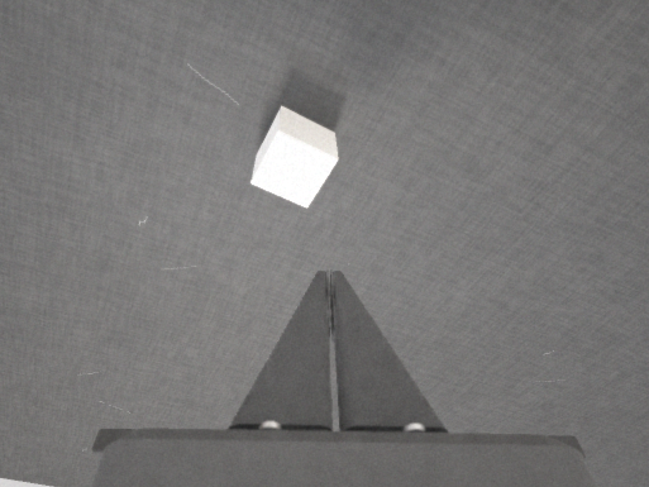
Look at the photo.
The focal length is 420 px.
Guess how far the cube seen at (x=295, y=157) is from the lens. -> 7 inches
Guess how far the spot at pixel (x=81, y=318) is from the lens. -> 11 inches
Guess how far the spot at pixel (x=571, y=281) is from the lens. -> 11 inches
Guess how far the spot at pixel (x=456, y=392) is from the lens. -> 14 inches
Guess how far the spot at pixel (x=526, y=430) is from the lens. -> 16 inches
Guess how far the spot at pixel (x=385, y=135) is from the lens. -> 8 inches
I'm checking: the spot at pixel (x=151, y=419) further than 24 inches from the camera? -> no
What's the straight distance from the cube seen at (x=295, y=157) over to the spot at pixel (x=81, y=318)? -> 8 inches
